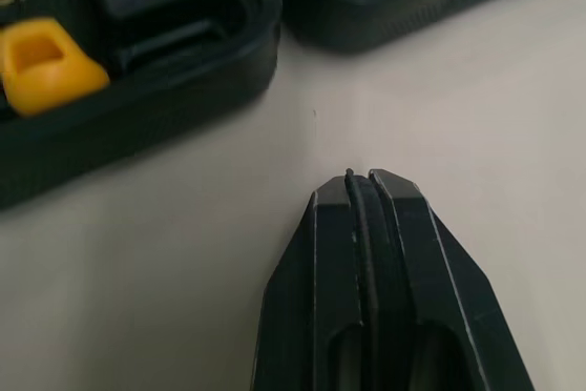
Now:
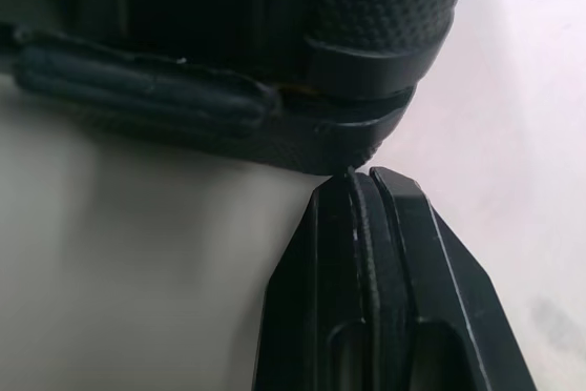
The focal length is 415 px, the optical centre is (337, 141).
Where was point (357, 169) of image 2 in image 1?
on the gripper
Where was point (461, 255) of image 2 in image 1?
on the gripper
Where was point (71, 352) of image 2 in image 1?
out of view
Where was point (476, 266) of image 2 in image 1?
on the gripper
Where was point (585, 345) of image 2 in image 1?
out of view
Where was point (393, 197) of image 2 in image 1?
on the gripper
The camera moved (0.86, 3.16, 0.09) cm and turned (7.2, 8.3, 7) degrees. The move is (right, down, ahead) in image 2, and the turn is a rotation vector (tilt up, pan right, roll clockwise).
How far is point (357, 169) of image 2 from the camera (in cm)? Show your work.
Match in image 1: it moves with the camera, so can't triangulate
Depth ≈ 9.2 cm
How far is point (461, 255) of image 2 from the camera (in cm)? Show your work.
Match in image 1: it moves with the camera, so can't triangulate
Depth ≈ 6.4 cm
